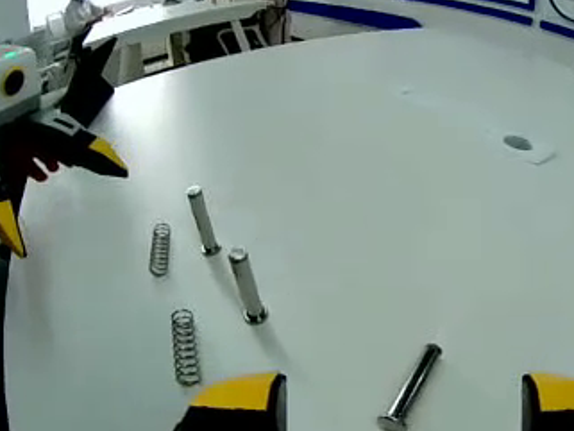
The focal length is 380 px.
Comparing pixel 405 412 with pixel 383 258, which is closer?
pixel 405 412

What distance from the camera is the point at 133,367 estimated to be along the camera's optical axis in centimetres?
22.7

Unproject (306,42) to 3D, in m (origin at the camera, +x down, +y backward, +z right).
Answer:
(-0.441, -0.903, 0.029)

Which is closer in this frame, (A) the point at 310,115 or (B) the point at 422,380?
(B) the point at 422,380

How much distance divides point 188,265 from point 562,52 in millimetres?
2226

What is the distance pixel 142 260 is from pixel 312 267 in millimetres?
149

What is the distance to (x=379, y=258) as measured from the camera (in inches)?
11.04

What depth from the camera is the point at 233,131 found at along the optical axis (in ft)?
1.602

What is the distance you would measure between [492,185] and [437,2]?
251.8 cm

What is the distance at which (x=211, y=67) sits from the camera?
0.780m

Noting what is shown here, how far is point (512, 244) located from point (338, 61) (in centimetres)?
57.9

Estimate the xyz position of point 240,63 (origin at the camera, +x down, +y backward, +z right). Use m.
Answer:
(-0.320, -0.771, -0.116)

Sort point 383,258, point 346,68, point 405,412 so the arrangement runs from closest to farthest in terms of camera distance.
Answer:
point 405,412 → point 383,258 → point 346,68

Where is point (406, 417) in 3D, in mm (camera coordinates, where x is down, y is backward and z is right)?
(110, -175, 57)

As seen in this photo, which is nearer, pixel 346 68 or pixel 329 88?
pixel 329 88

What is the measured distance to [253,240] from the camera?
31.5 centimetres

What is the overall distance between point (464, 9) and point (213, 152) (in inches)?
93.64

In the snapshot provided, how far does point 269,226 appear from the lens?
1.075 ft

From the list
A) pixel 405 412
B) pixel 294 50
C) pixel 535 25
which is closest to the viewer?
pixel 405 412

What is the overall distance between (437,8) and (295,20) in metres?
1.952

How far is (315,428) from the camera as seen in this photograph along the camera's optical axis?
184mm

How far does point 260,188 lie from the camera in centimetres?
37.5

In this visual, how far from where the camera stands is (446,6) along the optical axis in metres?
2.162
